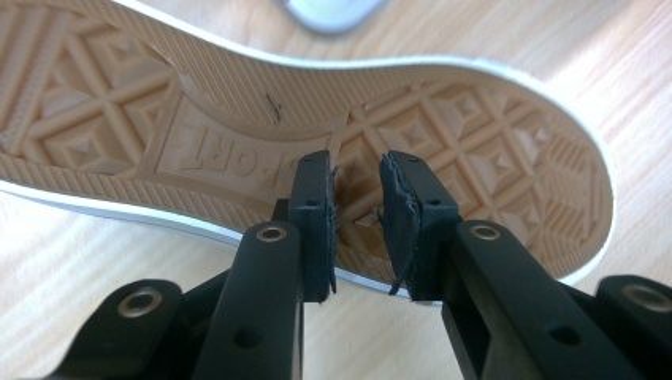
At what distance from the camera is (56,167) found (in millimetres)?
106

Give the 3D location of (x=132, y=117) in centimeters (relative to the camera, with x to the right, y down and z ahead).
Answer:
(-7.0, -2.5, 11.8)

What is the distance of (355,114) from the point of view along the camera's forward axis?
0.145 m

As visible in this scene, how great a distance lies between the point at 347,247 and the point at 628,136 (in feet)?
0.535

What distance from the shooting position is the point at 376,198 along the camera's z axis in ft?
0.466

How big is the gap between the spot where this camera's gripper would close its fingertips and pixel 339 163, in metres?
0.035

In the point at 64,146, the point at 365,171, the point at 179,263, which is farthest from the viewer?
the point at 179,263

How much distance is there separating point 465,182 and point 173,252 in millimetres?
144

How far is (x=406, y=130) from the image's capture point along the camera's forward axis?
0.147m

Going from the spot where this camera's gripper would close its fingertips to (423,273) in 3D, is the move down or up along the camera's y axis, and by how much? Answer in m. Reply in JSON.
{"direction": "down", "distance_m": 0.026}

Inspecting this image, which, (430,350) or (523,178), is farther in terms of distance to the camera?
(430,350)

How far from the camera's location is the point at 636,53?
0.181 m

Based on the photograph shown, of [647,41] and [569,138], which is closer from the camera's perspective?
[569,138]

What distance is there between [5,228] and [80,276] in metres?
0.044

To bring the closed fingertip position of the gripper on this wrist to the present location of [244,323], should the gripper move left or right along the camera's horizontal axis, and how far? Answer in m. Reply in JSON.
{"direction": "left", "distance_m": 0.019}

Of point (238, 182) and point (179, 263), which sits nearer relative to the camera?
point (238, 182)

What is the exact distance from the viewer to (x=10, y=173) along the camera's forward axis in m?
0.101

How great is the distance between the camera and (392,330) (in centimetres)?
17.4

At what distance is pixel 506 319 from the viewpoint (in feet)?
0.180

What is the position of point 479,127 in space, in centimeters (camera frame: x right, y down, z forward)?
(6.2, -2.7, 14.9)

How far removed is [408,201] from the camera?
9.0cm

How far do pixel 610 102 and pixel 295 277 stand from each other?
201mm

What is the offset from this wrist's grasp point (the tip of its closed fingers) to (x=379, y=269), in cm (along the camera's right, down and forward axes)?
(1.3, 3.7, 3.3)

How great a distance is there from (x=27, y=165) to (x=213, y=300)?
8.1 centimetres

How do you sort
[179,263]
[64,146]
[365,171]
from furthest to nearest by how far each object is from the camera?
[179,263], [365,171], [64,146]

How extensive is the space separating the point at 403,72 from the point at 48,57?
0.423 feet

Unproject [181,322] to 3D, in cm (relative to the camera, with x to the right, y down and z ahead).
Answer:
(-2.8, 2.4, 6.1)
